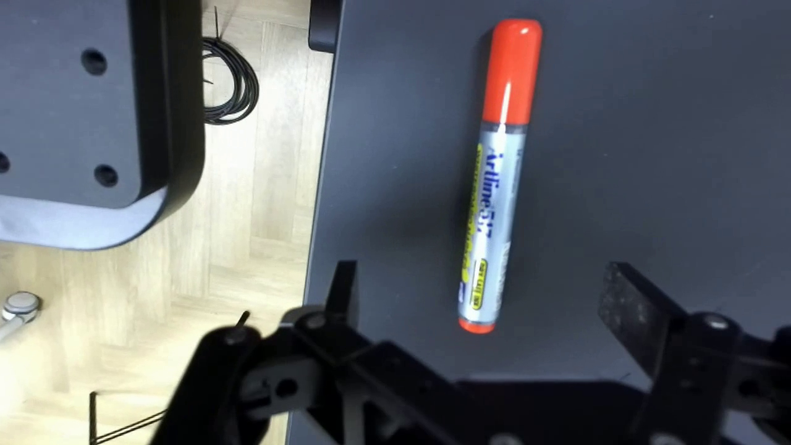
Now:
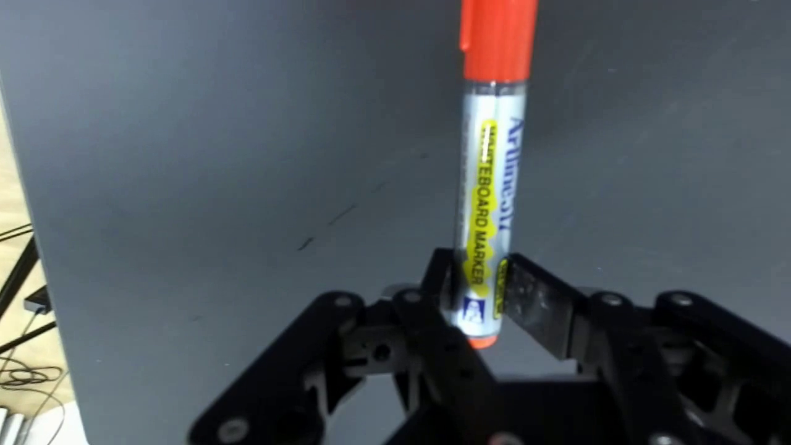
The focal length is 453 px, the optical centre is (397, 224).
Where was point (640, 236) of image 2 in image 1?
out of view
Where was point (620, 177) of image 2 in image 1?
out of view
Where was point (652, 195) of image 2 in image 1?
out of view
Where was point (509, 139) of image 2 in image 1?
moved
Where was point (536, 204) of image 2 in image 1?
out of view
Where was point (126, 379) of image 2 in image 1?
out of view
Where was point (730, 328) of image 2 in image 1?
on the gripper
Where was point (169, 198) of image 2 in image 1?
hidden
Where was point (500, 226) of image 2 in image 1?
moved
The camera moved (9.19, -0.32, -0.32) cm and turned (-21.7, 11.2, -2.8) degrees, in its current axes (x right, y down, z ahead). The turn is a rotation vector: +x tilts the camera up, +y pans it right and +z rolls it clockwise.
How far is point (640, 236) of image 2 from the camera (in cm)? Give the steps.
Same point in image 1: out of view, so can't triangulate
Depth ≈ 31.7 cm
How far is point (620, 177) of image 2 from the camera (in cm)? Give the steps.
Same point in image 1: out of view, so can't triangulate
Depth ≈ 27.6 cm
